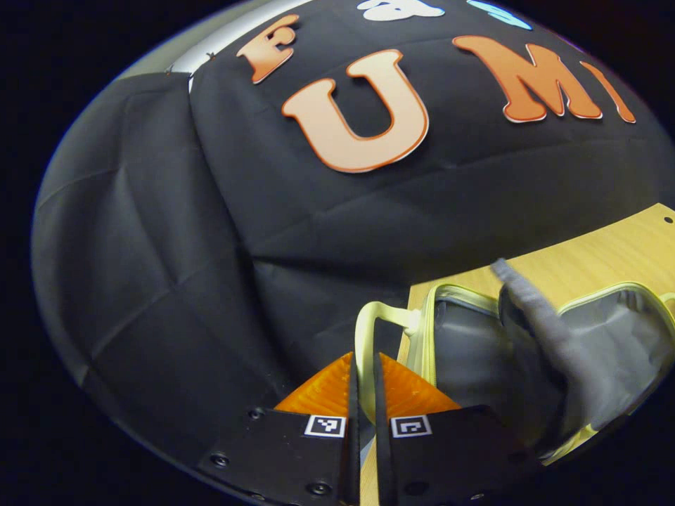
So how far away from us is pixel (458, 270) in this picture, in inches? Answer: The camera is 24 in from pixel (458, 270).
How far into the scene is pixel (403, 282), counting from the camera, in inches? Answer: Its depth is about 28 in.
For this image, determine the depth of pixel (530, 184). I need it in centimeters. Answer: About 39 cm.
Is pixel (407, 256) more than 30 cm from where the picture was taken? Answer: yes
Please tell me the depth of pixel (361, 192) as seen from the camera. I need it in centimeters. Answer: Approximately 56 cm.
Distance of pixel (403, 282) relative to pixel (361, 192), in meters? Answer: I'd say 0.36 m.
